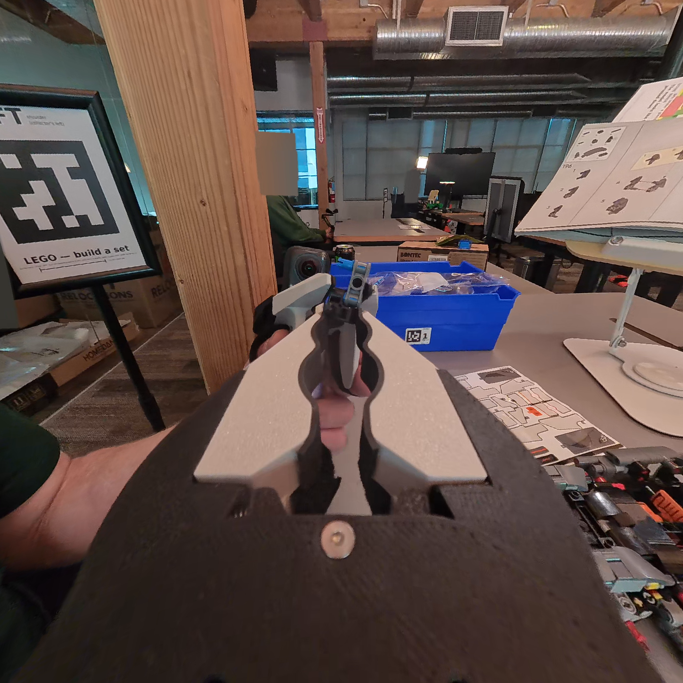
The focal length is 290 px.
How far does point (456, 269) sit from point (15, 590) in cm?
72.1

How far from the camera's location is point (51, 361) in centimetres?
160.6

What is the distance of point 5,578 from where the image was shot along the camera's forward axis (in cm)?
26.0

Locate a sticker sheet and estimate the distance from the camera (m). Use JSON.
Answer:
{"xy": [517, 410], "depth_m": 0.347}

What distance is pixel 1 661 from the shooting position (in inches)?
7.48

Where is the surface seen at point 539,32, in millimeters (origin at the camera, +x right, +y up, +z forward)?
(2381, 3722, 3452)

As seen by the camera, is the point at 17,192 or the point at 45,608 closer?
the point at 45,608

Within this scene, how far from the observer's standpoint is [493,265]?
1279 millimetres

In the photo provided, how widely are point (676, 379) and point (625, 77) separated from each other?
279.45 inches

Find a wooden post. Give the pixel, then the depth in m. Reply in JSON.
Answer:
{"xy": [192, 185], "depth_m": 0.513}

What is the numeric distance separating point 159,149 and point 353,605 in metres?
0.66

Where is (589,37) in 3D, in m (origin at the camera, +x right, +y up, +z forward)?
(3.039, 3.722, 3.504)

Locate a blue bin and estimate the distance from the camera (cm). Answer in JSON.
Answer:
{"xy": [443, 321], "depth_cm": 43.9}

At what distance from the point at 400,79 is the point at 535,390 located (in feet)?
20.80

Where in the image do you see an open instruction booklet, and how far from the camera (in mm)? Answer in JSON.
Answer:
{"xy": [609, 185], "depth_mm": 395}

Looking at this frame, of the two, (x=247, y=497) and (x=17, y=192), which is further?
(x=17, y=192)

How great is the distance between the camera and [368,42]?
401.3 centimetres

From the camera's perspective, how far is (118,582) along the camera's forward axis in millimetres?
47

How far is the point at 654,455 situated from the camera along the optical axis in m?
0.23

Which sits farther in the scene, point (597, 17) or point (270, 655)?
point (597, 17)

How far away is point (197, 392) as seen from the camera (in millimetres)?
1736

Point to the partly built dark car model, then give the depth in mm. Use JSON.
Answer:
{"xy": [628, 517], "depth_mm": 192}
